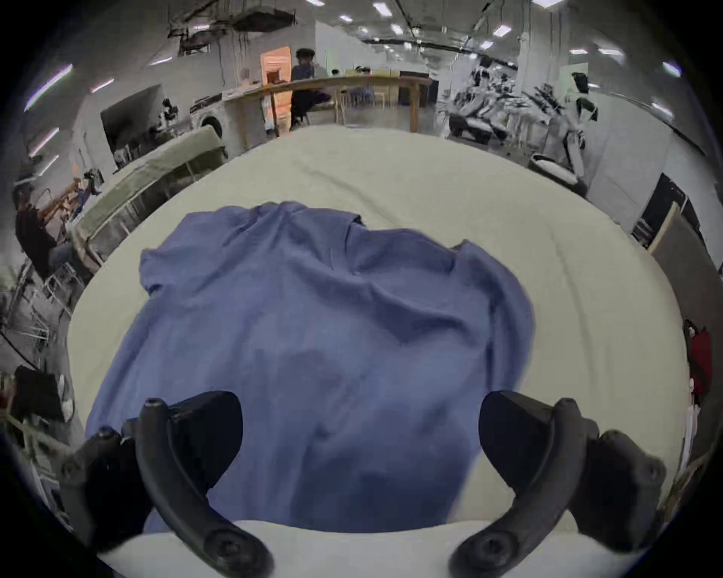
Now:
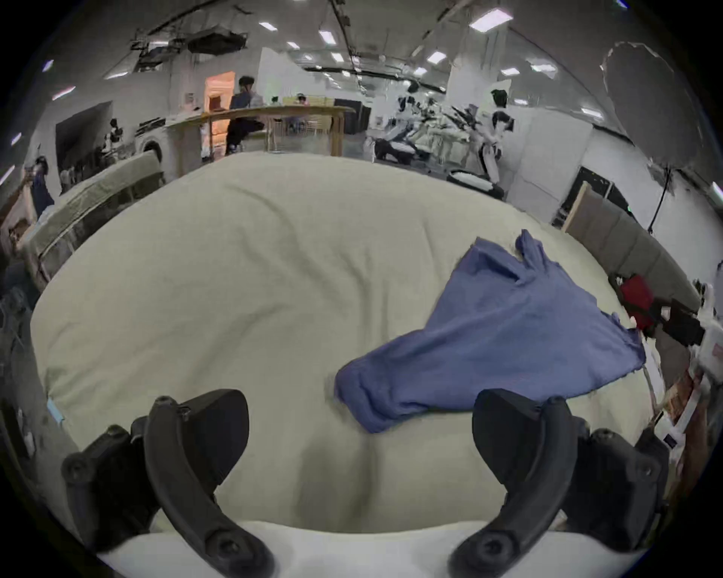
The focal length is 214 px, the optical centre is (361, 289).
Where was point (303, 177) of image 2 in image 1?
[403, 163]
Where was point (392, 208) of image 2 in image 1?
[511, 218]
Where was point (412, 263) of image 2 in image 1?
[544, 306]
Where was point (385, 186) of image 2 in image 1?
[494, 183]
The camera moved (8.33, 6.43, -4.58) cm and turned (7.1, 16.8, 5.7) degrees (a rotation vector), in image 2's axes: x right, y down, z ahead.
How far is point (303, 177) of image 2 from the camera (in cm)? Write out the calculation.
Same point in image 1: (403, 163)
Lens distortion: too large to triangulate
Depth ~ 46.3 cm
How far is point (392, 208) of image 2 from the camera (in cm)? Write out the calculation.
Same point in image 1: (511, 218)
Lens distortion: too large to triangulate
Depth ~ 41.1 cm
